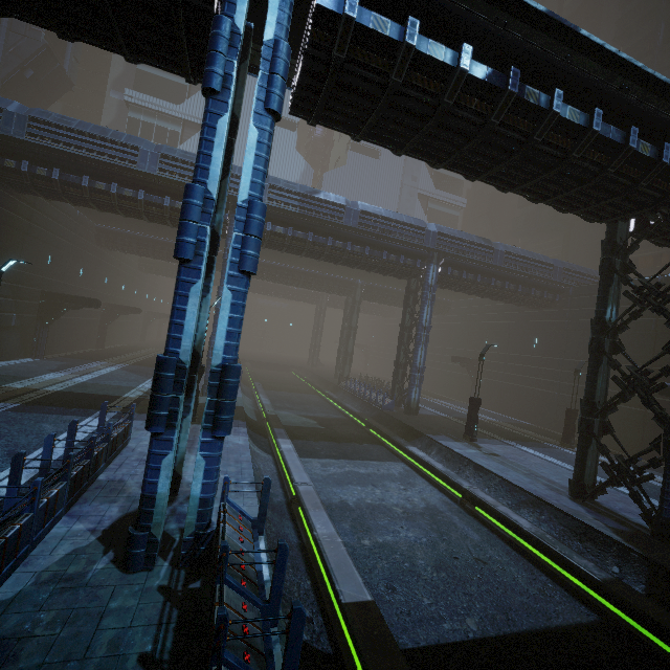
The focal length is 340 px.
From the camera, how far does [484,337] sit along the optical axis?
36469 millimetres

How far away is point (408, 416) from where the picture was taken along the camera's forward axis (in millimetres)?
23953

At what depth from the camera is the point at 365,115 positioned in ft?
27.6

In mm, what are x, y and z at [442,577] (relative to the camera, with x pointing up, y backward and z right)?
(-6138, -8484, 2718)

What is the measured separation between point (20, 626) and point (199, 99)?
5274cm

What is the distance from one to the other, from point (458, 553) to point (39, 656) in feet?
30.7

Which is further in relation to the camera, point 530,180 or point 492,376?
point 492,376

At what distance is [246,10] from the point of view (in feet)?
20.0

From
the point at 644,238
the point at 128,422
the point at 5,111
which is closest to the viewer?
the point at 128,422

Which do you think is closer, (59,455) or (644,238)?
(59,455)

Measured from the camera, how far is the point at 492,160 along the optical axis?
9.53 m

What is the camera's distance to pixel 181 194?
19.2m

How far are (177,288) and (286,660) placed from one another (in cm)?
539

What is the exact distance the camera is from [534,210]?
46812 millimetres

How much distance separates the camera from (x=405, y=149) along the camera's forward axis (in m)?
9.44

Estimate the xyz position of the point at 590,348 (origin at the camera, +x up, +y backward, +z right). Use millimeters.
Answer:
(-485, -12414, 9485)

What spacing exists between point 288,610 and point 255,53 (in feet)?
44.4

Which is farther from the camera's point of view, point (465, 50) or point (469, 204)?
point (469, 204)

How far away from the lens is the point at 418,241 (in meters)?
23.5

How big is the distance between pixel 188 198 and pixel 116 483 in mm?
7371

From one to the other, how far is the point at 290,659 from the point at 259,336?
3022 inches

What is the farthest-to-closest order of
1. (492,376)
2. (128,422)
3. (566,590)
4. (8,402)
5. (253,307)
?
1. (253,307)
2. (492,376)
3. (8,402)
4. (128,422)
5. (566,590)

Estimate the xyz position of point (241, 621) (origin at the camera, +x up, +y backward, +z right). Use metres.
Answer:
(-3.17, -3.71, -1.04)
